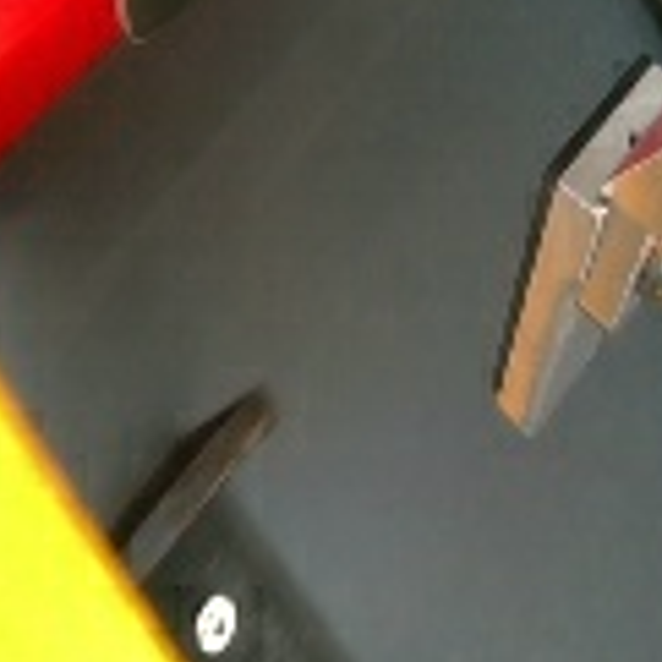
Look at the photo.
Tell me whether pixel (331, 117) is closer to the camera than pixel (19, 194). Return JSON.
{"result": false}
Could you estimate how far pixel (522, 144) is from the camera? Report lengths in inches. Return JSON.
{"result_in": 11.4}
What's the camera's distance to pixel (248, 626)? Report lengths in inches. Return JSON.
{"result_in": 9.0}
Pixel (19, 194) to pixel (522, 144), how far? Report lengths in inches. Return JSON.
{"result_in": 6.4}
Say the depth of pixel (500, 95). Report lengths in inches. Return JSON.
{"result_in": 11.4}
